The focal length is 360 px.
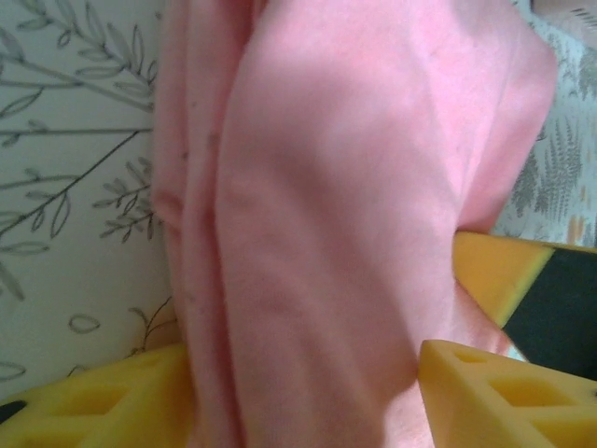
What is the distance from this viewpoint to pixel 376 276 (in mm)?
91

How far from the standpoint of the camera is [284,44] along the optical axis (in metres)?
0.07

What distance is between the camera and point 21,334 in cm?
7.2

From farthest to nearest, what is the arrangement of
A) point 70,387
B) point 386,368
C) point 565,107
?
1. point 565,107
2. point 386,368
3. point 70,387

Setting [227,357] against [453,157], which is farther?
[453,157]

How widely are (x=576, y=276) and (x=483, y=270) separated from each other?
0.03 m

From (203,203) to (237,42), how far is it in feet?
0.12

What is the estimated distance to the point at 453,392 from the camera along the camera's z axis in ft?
0.24

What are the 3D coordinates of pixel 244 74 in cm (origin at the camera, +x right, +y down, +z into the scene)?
(-1.2, -3.2, 7.6)

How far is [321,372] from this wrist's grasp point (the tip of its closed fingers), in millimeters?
9

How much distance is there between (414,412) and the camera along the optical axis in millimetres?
100

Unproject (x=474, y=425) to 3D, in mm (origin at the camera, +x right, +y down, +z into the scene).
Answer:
(32, 37, 66)

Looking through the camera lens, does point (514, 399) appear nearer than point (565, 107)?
Yes

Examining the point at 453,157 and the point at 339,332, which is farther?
the point at 453,157

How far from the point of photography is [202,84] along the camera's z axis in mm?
84

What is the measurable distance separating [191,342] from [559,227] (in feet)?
1.26

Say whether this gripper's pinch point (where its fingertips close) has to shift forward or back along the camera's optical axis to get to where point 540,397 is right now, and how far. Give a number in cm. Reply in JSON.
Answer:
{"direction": "back", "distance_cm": 2.4}

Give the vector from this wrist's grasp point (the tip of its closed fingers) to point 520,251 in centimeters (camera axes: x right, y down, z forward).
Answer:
(8.1, -2.4, 4.2)

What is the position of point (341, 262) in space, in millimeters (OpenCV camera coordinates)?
(10, 9, 88)

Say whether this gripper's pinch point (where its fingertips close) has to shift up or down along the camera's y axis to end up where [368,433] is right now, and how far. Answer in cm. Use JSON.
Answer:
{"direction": "down", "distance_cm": 1.9}

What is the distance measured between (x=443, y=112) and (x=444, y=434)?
3.29 inches

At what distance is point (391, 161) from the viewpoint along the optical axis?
9.2cm

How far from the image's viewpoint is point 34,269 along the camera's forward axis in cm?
7.3

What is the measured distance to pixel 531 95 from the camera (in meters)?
0.13

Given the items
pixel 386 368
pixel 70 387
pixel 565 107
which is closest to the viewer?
pixel 70 387

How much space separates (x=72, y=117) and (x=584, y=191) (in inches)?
19.67
